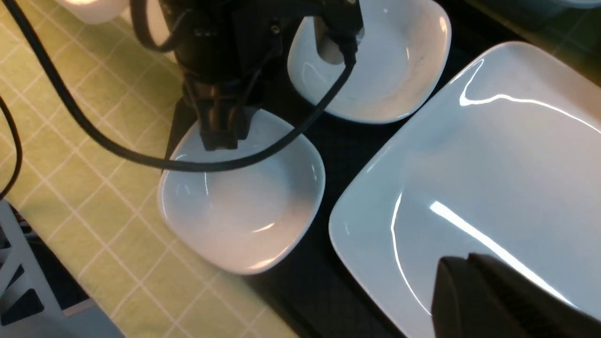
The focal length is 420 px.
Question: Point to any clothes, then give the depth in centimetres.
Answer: Can't see any clothes.

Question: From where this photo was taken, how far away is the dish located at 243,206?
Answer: Around 36.5 centimetres.

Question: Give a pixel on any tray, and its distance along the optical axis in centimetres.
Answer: 305,291, 34.2 centimetres

